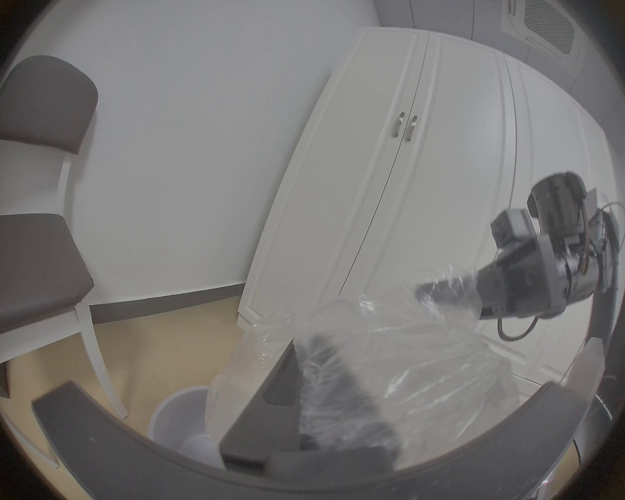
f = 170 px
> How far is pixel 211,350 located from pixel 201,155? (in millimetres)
772 mm
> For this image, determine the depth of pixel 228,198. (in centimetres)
73.1 cm
